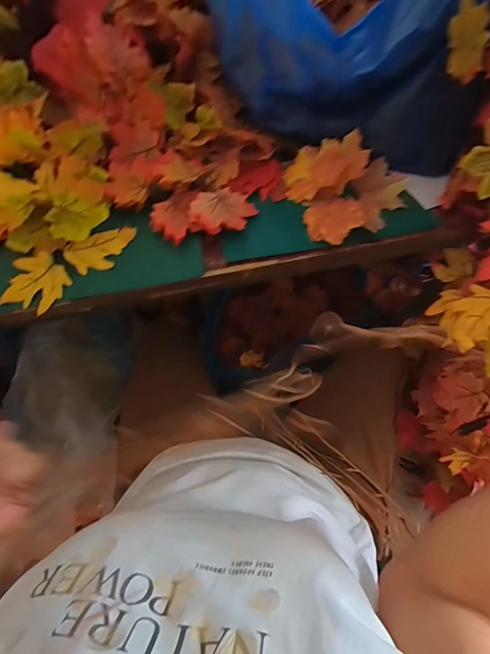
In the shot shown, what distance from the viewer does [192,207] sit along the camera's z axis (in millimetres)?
496

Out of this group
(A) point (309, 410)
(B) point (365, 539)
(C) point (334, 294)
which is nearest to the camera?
(B) point (365, 539)

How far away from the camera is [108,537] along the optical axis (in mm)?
266

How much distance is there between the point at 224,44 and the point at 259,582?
698 mm

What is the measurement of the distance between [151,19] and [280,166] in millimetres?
378

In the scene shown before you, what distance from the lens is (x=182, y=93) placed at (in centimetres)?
55.8

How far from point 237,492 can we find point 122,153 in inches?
20.58

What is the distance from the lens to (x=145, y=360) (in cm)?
93.2

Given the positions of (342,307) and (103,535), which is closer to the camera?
(103,535)

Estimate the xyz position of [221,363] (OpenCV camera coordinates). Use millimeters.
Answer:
(-72, 108, 1003)

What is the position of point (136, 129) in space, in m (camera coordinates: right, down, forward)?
(-0.176, -0.320, 0.542)

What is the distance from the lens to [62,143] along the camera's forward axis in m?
0.506

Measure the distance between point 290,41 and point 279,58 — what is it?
38 mm

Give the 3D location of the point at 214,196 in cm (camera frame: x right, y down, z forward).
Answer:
(-4.7, -19.8, 50.7)

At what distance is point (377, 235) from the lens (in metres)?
0.489

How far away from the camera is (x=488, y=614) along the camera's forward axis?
0.251 metres

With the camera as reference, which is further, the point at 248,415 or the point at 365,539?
the point at 248,415

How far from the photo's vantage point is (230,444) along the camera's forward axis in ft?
1.685

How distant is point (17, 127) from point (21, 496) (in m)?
0.552

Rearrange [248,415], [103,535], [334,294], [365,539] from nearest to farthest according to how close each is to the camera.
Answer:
[103,535] < [365,539] < [248,415] < [334,294]

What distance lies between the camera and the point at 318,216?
496 millimetres

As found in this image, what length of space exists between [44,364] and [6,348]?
0.076m
